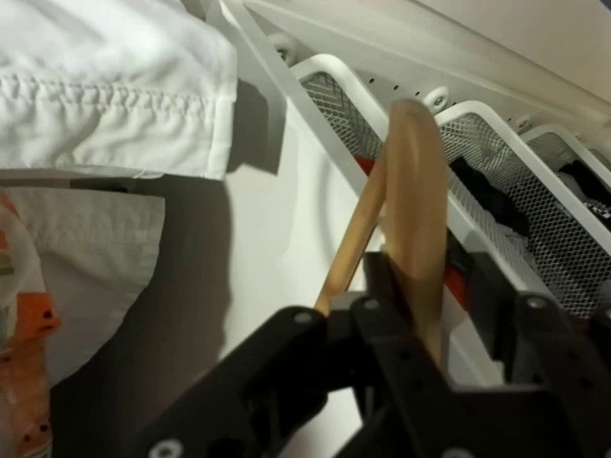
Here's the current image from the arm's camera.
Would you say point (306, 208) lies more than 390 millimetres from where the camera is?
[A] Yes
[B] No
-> [B]
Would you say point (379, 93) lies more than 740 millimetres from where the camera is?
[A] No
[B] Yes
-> [A]
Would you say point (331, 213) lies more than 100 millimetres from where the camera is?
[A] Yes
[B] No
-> [A]
